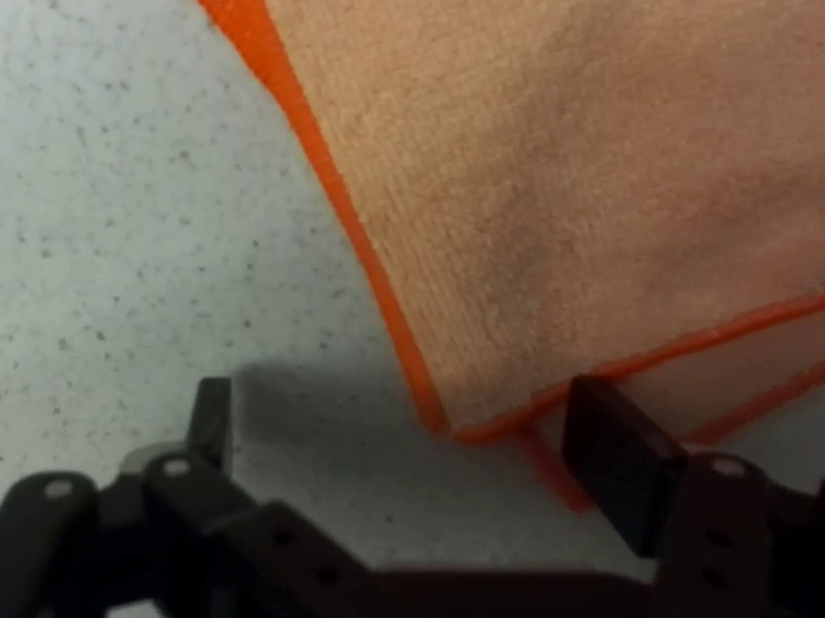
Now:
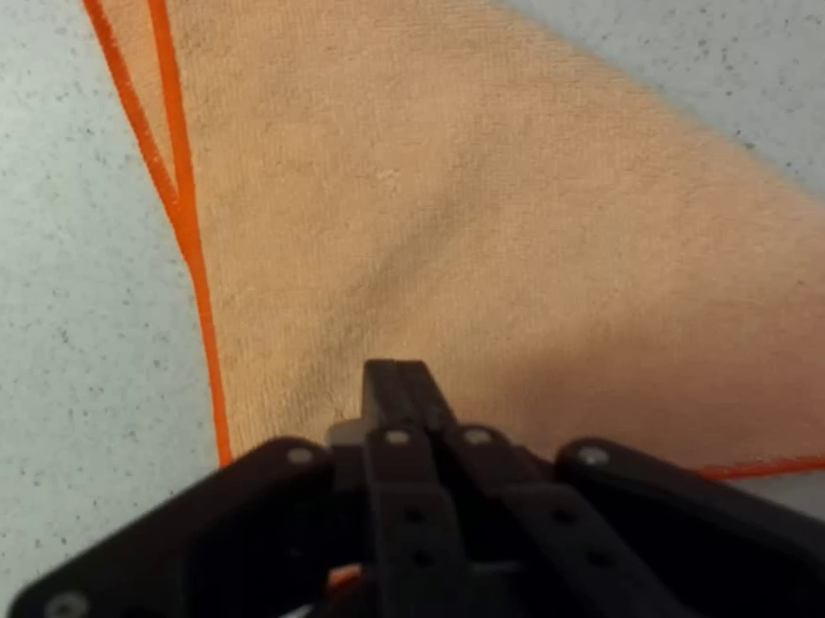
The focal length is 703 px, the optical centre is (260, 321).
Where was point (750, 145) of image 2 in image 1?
out of view
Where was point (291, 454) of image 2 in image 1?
on the gripper
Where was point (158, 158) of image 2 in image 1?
out of view
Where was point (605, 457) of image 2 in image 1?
on the gripper
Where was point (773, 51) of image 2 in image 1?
out of view
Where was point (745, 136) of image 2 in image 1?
out of view
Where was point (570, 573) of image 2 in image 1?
on the gripper
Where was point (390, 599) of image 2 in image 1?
on the gripper
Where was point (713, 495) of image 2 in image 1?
on the gripper
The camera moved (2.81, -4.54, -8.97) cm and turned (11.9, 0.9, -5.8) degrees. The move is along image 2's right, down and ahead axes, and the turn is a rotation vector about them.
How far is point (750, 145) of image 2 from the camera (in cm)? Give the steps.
In image 1: out of view, so can't triangulate
Estimated depth ≈ 21.6 cm
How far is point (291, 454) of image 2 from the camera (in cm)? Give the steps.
In image 1: it moves with the camera, so can't triangulate
Estimated depth ≈ 11.9 cm
